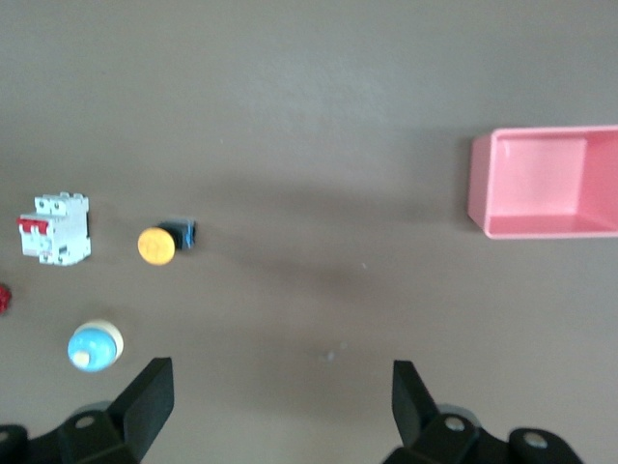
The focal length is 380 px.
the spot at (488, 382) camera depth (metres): 0.50
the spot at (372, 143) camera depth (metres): 0.43
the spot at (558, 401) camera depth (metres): 0.51
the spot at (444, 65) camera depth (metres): 0.41
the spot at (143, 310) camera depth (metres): 0.50
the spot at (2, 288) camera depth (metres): 0.49
